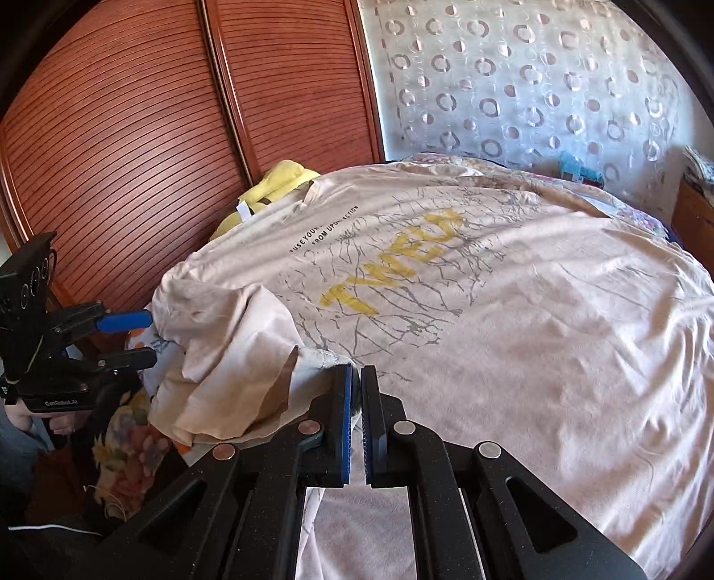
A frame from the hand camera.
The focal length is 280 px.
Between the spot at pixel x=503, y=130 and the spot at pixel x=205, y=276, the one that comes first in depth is the spot at pixel x=205, y=276.
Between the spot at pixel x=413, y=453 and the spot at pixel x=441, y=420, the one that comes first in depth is the spot at pixel x=413, y=453.
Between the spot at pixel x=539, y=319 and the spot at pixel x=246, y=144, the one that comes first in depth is the spot at pixel x=539, y=319.
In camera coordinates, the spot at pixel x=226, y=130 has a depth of 67 cm.
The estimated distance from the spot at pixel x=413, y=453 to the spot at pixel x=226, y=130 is 93 cm.
